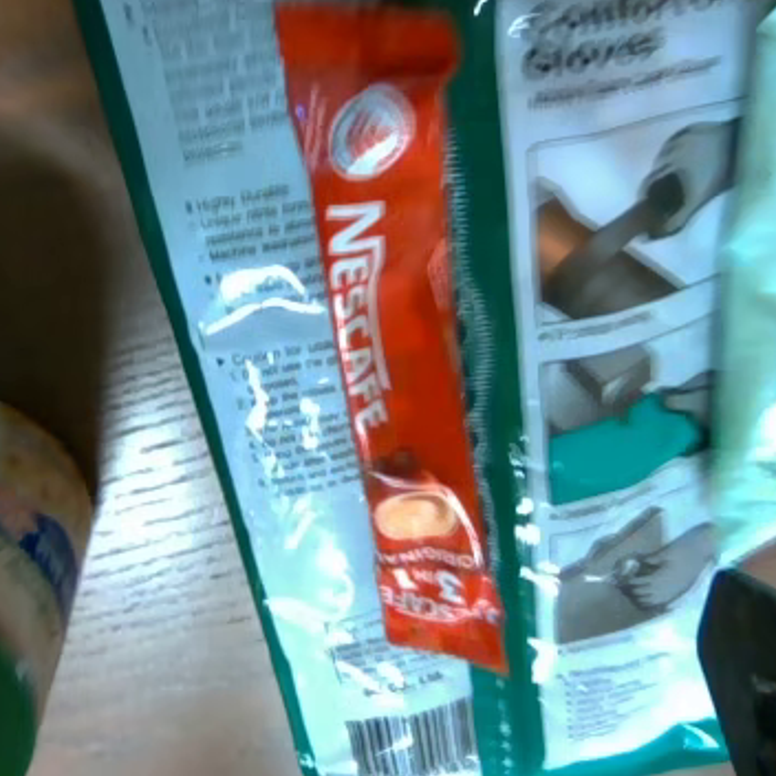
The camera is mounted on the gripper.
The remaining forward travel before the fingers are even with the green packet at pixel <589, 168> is 8 cm.
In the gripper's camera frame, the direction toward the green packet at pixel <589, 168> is up.
